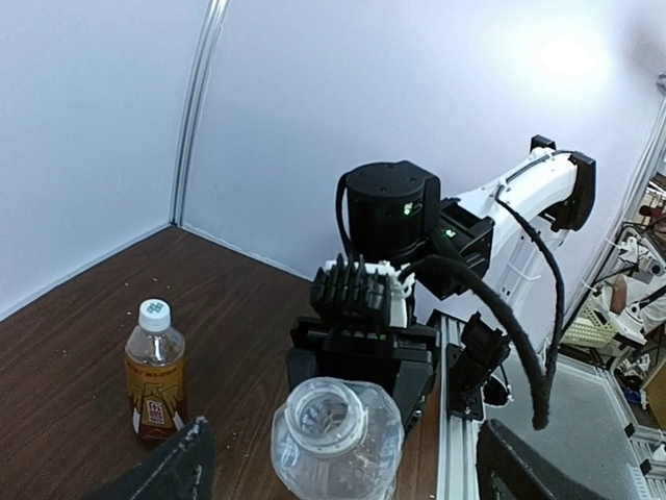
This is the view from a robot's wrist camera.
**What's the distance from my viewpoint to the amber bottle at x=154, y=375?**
about 0.292 metres

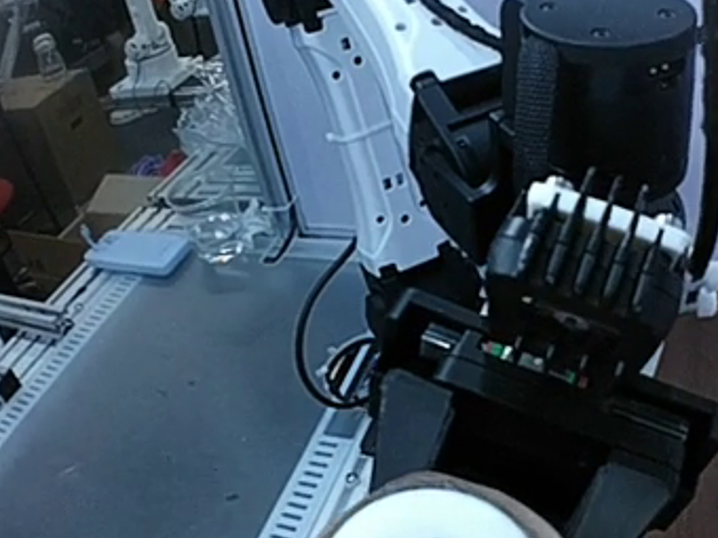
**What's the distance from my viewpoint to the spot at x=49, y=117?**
about 2.658 metres

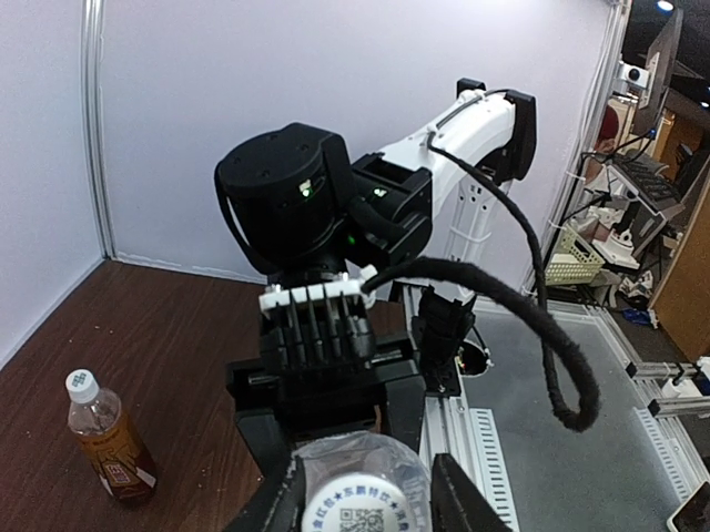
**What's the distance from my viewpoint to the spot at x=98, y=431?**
about 0.272 metres

